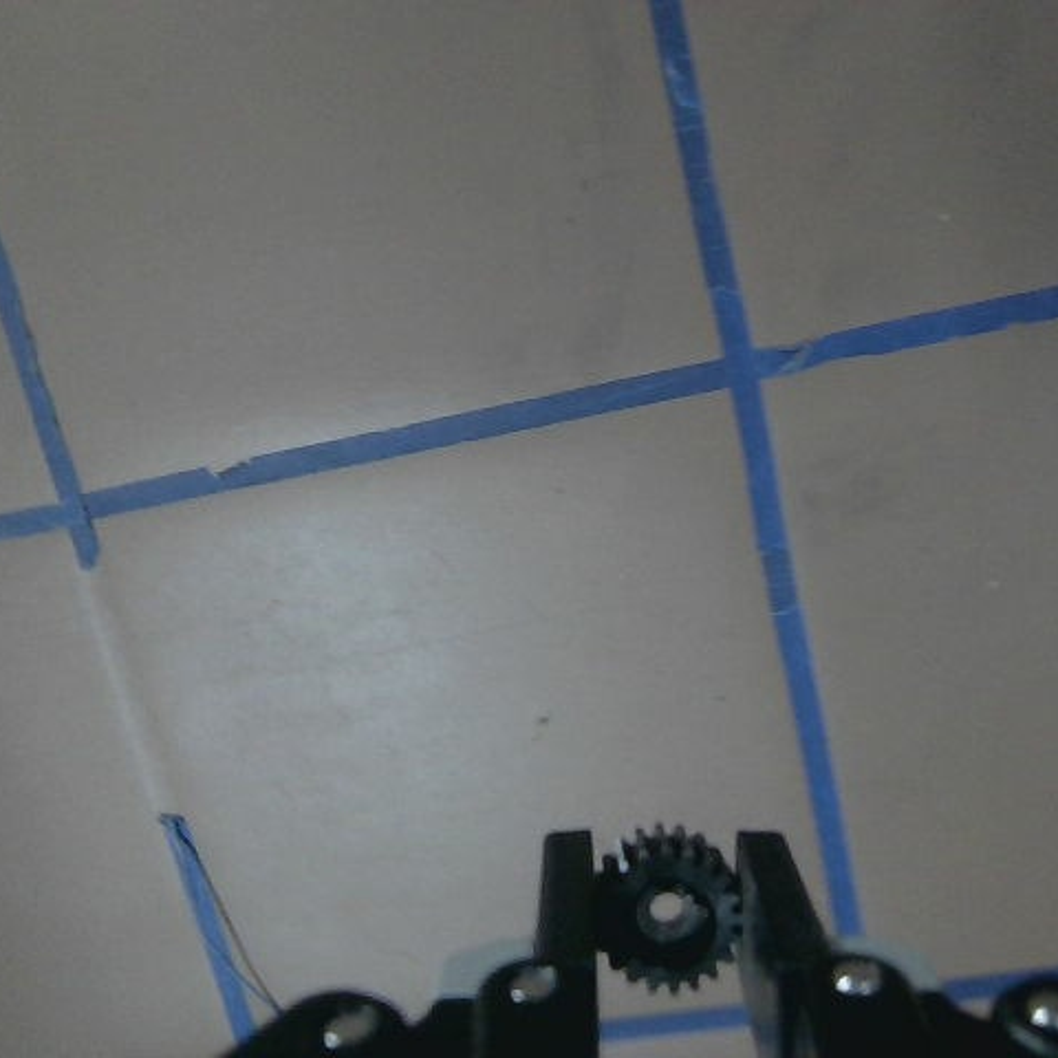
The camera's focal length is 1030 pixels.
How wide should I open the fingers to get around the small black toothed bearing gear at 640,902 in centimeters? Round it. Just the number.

2

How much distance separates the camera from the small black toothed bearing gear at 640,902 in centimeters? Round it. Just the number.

14

